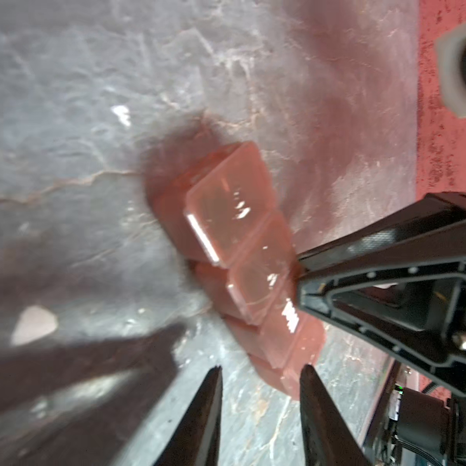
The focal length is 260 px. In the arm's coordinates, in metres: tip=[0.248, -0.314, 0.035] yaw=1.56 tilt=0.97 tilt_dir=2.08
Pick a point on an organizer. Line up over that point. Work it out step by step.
Organizer: at (230, 225)
Spot straight below the gripper: (206, 358)
Error right in the image ≈ -0.009 m (as if seen from straight overhead; perspective puts the point's pixel right of the landing spot)
Error up in the image ≈ 0.053 m
Image right, in the arm's axes = (cos(yaw), sin(yaw)) = (cos(1.56), sin(1.56)) = (0.011, 1.000)
Image up, in the arm's axes = (-sin(yaw), cos(yaw)) = (-1.000, 0.011)
Move = error right × image right + error up × image up = -0.009 × (0.011, 1.000) + 0.053 × (-1.000, 0.011) = (-0.053, -0.008) m
Target = tip + move = (0.248, -0.314) + (-0.053, -0.008) = (0.195, -0.322) m
Length of the move = √((-0.053)² + (-0.008)²) = 0.054 m
Lined up to begin with (within 0.02 m)? 0.054 ≥ 0.02, so no
